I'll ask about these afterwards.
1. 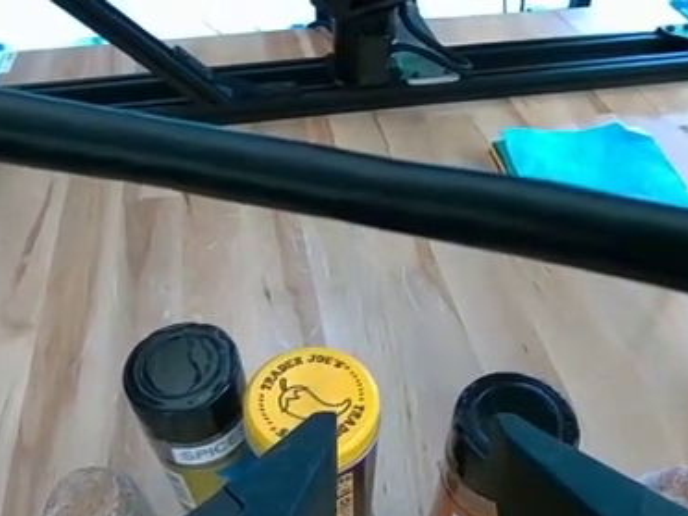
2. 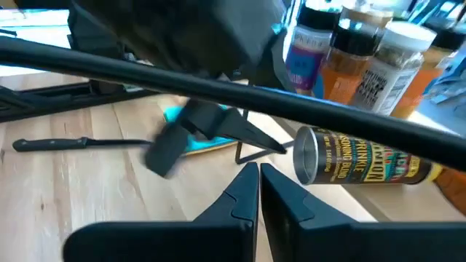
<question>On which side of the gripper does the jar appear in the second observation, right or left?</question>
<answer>right</answer>
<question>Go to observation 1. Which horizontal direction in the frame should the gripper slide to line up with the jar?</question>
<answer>left</answer>
